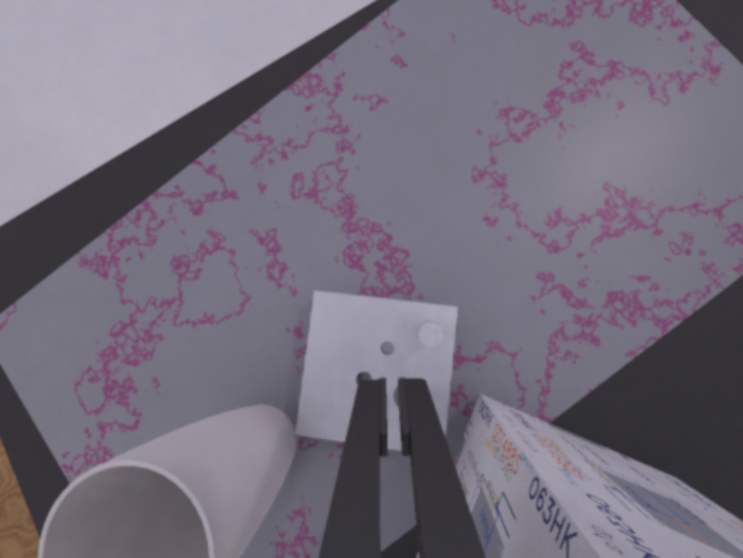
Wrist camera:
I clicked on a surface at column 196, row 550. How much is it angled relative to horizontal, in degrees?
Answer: 86 degrees
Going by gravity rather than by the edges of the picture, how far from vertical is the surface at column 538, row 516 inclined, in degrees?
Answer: 0 degrees
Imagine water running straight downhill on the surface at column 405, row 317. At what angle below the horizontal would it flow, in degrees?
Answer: 0 degrees
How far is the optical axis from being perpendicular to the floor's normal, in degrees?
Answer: 81 degrees
